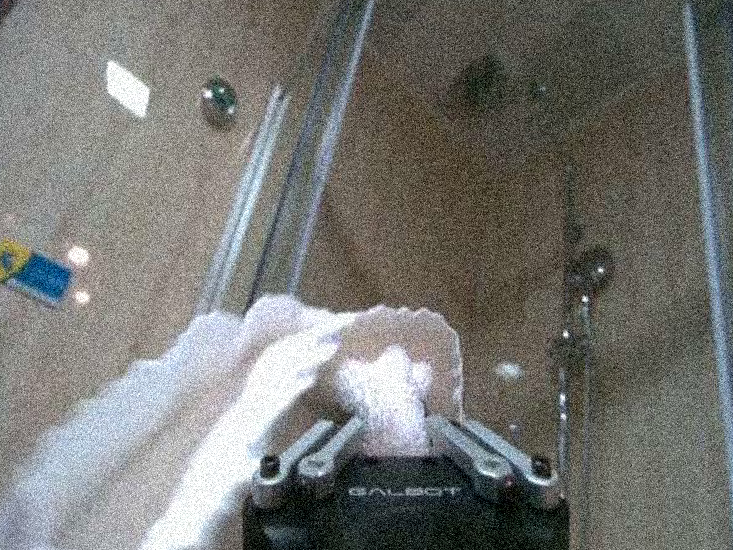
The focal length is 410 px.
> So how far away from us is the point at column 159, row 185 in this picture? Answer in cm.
92.4
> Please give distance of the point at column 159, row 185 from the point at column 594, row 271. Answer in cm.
110.2
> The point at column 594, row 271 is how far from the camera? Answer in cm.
106.4
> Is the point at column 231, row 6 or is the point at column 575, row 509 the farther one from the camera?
point at column 231, row 6
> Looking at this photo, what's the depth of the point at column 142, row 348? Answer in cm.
84.3
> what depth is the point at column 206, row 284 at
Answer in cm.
92.3
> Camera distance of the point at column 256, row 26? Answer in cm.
113.9
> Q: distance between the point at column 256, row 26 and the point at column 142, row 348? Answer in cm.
72.3
